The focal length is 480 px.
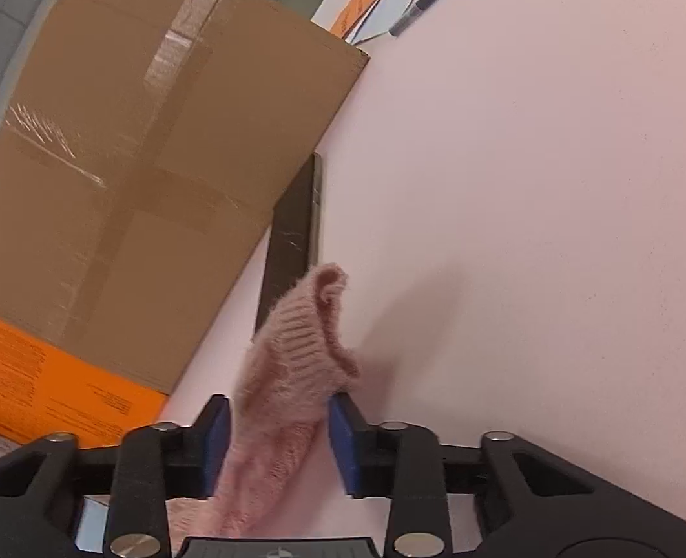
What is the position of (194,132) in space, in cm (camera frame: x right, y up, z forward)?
(-12.8, 13.0, 39.8)

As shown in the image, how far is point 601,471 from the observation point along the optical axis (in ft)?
0.297

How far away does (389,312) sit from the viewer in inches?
7.96

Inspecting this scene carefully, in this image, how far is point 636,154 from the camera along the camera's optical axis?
11.8 centimetres

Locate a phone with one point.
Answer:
(294, 234)

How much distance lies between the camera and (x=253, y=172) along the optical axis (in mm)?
425

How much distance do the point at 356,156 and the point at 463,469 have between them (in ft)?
0.871

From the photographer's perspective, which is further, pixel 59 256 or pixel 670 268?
pixel 59 256

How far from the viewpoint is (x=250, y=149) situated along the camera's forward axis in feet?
1.364

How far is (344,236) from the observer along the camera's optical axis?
0.921 ft

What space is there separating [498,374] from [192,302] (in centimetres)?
38.8

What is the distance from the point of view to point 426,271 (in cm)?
19.3

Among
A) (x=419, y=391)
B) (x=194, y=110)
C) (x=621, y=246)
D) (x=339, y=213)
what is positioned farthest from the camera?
(x=194, y=110)

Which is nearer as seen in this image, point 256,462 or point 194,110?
point 256,462

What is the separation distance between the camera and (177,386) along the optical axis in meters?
0.508

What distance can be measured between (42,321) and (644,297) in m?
0.519

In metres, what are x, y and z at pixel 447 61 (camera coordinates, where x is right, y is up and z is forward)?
(0.065, 0.127, 0.261)

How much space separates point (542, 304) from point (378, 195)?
5.90 inches
